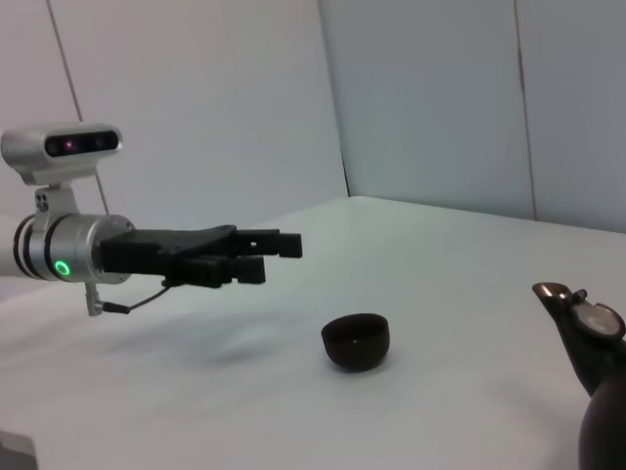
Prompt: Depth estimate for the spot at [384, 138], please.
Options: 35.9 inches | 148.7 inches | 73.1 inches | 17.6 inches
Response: 35.9 inches

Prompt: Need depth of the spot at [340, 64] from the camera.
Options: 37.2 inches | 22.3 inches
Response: 37.2 inches

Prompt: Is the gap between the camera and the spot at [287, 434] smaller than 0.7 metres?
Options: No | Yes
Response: Yes

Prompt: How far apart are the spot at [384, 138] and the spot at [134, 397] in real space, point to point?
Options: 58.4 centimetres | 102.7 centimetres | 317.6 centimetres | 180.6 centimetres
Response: 58.4 centimetres

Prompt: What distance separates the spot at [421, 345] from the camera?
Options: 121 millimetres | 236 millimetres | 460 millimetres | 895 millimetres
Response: 460 millimetres

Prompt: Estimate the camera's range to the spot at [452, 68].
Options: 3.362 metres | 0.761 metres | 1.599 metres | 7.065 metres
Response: 0.761 metres

